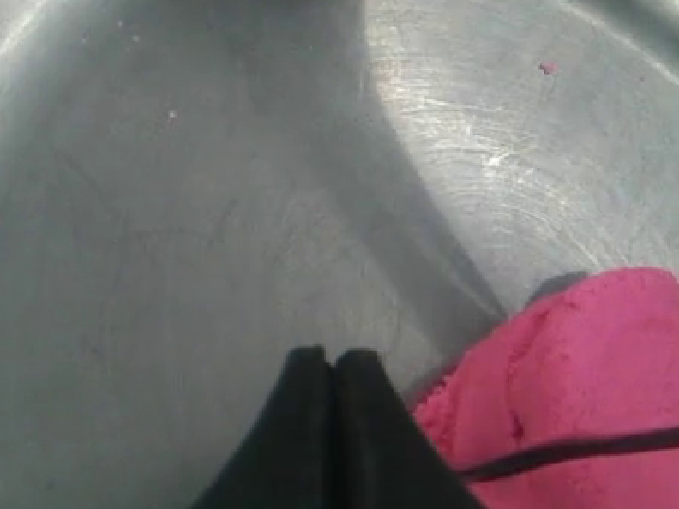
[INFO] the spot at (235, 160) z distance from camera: 16 centimetres
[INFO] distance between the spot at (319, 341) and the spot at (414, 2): 9 centimetres
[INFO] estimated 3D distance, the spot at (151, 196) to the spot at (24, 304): 3 centimetres
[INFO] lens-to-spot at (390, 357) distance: 16 centimetres
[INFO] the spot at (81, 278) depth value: 14 centimetres
